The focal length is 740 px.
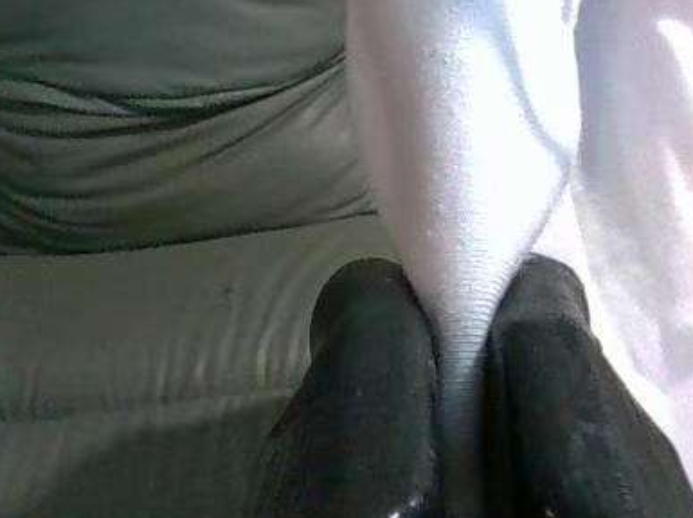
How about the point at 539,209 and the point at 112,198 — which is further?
the point at 112,198

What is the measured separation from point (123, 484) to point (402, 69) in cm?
52.1

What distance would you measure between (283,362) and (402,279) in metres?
0.59

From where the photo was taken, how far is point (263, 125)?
85.4 centimetres

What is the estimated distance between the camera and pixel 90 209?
0.83m

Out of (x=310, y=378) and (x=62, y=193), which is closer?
(x=310, y=378)

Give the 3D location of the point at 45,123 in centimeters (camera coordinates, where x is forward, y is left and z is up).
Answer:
(81.8, 32.9, 15.0)

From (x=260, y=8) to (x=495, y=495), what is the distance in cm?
82.2

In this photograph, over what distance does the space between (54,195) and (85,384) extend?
0.28m

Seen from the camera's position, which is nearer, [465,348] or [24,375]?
[465,348]

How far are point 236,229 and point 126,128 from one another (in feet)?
0.54

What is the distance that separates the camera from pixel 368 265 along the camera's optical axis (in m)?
0.08

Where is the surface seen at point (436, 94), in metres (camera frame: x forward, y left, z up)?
(0.076, -0.010, 0.017)

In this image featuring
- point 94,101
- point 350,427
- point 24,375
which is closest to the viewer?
point 350,427

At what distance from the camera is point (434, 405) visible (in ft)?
0.22

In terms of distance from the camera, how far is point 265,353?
66.3 centimetres

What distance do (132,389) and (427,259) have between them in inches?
23.95

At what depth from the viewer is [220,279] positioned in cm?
77.3

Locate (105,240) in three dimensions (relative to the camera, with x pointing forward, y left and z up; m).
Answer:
(0.841, 0.271, 0.022)

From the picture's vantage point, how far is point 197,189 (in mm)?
840

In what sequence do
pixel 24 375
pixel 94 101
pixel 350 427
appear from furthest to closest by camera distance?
pixel 94 101, pixel 24 375, pixel 350 427

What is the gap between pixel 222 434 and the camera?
0.58 m

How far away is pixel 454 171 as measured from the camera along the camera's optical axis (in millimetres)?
75
